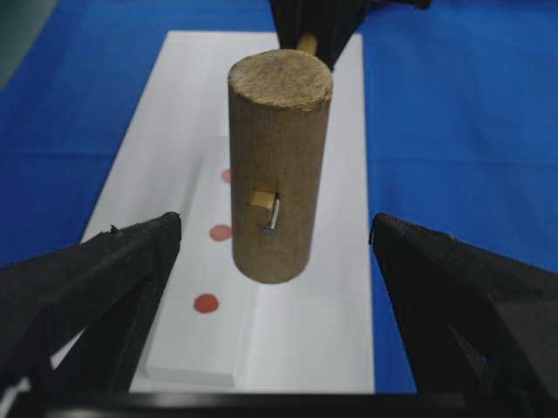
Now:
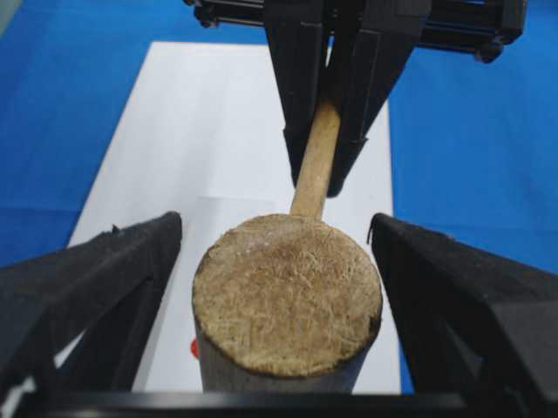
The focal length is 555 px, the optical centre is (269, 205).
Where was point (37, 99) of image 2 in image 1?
[73, 76]
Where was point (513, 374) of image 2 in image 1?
on the gripper
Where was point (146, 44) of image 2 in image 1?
[162, 35]
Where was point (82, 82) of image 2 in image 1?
[111, 63]
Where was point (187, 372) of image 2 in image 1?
[204, 253]
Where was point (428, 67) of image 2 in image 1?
[399, 46]
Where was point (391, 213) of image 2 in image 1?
[366, 151]
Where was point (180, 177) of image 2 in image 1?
[195, 129]
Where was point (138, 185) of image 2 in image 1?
[160, 135]
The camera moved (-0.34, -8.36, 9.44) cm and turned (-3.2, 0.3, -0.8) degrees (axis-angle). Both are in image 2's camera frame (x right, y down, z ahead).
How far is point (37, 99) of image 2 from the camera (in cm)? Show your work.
Same point in image 1: (73, 76)
Lens distortion: small
Without the rotation = (73, 76) rotated by (3.2, -0.3, 0.8) degrees = (69, 40)
Shift in y = 40 - 99 = -59 px
Pixels from centre = 40 - 205 = -165 px
Depth = (focal length * move down - pixels from centre * move ahead) / shift = (555 * (-8.36) - (-165) * 9.44) / (-59) = (-4639.8 - (-1557.6)) / (-59) = -3082.2 / (-59) = 52.2 cm
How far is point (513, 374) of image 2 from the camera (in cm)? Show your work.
Same point in image 1: it moves with the camera, so can't triangulate
Estimated depth ≈ 8.8 cm
